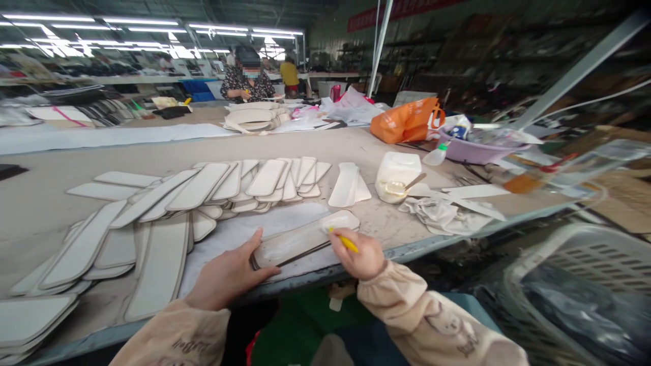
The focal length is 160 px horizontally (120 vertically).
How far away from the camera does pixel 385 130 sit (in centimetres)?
77.4

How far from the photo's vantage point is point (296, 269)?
313 mm

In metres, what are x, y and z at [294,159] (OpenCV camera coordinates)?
(-0.107, -0.149, 0.634)

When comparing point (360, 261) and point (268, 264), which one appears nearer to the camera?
point (360, 261)

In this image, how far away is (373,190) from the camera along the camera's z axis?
1.701ft

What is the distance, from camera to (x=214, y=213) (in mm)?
388

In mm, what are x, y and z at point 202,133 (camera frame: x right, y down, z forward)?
(-666, -403, 886)

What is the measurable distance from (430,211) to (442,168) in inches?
13.57

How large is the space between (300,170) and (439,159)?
0.551m

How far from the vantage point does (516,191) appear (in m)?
0.531

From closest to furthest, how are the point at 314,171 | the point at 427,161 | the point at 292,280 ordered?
the point at 292,280 < the point at 314,171 < the point at 427,161

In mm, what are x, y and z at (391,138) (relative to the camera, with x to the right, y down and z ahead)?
(350, -323, 782)

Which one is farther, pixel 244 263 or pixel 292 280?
pixel 292 280

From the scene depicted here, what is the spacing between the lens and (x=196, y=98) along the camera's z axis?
343.7 centimetres

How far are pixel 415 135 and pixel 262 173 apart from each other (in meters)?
0.761

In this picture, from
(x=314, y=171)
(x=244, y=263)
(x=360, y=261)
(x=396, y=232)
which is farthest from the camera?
(x=314, y=171)

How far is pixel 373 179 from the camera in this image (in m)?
0.565

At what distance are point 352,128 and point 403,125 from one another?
298 millimetres

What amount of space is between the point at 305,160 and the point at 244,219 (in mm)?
370

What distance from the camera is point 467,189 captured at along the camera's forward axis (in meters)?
0.514

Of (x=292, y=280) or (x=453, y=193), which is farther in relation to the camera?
(x=453, y=193)

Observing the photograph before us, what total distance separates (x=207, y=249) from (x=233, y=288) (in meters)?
0.171

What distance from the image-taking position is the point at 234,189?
42.1 cm
